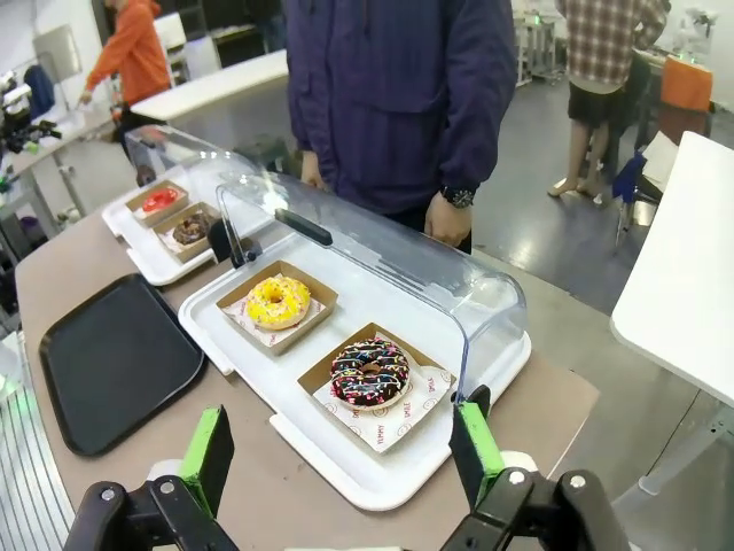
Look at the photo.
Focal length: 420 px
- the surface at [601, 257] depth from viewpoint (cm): 193.7
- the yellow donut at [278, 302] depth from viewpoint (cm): 60.8
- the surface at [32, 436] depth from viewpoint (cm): 59.3
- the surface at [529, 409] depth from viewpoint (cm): 45.8
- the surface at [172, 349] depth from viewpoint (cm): 58.1
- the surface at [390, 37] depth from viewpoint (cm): 60.1
